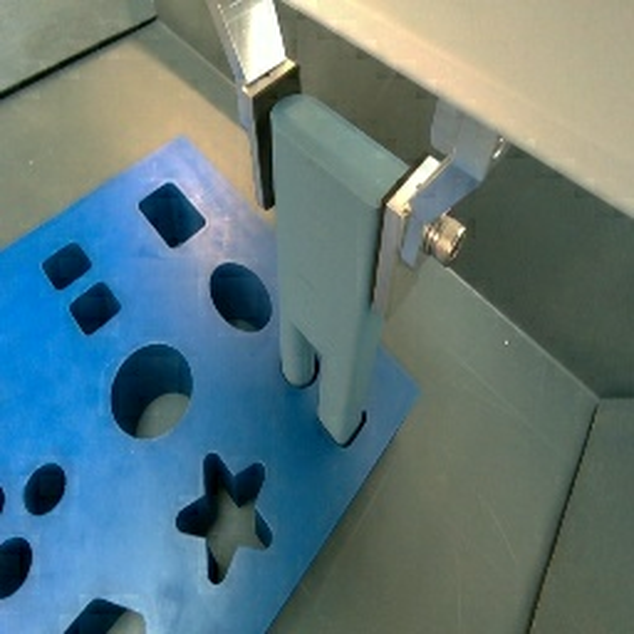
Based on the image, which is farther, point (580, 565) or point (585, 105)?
point (580, 565)

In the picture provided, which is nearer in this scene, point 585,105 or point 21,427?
point 585,105

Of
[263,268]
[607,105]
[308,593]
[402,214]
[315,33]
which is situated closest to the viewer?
[607,105]

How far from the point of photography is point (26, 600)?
0.168m

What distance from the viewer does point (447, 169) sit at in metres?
0.095

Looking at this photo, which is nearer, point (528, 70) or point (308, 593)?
point (528, 70)

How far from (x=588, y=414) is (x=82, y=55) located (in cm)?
54.6

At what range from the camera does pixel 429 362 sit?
302mm

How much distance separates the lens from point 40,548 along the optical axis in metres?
0.177

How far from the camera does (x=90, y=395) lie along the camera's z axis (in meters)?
0.210

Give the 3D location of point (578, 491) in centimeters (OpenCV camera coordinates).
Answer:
(18.4, 9.0, 26.2)

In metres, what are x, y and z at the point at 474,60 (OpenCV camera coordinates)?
(0.031, -0.037, 0.073)

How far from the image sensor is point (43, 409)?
0.203 metres

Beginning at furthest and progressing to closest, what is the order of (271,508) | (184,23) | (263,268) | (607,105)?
(184,23), (263,268), (271,508), (607,105)

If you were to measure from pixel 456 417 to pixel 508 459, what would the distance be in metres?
0.041

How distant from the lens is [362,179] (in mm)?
111

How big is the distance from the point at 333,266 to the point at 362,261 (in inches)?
0.60

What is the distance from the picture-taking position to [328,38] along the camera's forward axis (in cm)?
32.6

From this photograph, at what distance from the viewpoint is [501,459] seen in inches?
10.84

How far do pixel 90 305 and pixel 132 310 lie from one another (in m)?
0.032

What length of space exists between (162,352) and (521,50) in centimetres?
21.4

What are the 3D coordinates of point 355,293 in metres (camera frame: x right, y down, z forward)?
(0.015, -0.006, 0.132)

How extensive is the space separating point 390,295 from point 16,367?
8.21 inches
